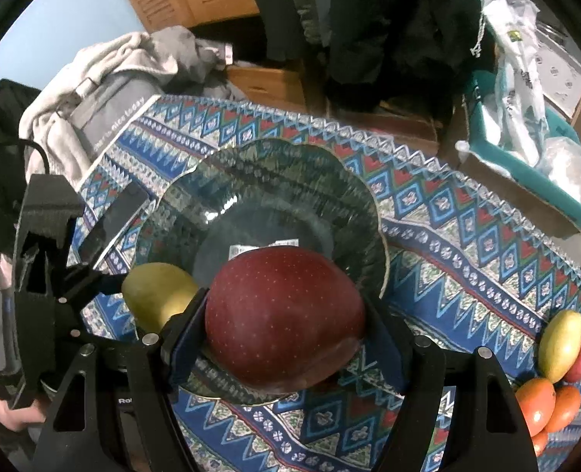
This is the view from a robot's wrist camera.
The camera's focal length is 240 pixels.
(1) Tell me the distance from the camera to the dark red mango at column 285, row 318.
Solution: Estimated at 8 centimeters.
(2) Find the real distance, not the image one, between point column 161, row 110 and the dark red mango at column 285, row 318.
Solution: ~44 centimeters
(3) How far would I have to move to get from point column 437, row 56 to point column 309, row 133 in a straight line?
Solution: roughly 34 centimeters
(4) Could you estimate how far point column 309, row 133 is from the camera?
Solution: It's about 27 centimeters away.
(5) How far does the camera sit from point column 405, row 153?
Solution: The camera is 23 centimeters from point column 405, row 153.
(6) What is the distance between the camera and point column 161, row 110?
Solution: Point column 161, row 110 sits about 35 centimeters away.
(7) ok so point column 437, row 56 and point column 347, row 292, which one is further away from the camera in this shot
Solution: Point column 437, row 56 is farther.
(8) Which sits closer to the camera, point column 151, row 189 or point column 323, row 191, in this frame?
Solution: Going with point column 323, row 191.
